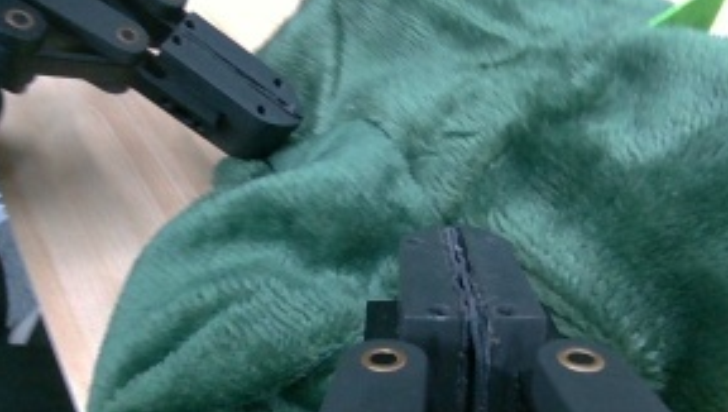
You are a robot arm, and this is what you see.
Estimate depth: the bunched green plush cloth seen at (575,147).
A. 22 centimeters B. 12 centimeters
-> B
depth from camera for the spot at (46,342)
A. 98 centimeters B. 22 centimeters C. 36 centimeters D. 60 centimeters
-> B
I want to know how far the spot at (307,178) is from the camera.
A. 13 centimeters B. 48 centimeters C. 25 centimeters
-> A
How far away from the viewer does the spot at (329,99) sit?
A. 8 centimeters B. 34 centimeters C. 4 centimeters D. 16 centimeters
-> D
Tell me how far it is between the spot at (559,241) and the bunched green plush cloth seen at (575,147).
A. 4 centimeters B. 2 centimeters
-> B
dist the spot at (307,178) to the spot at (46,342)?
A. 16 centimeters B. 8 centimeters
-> A
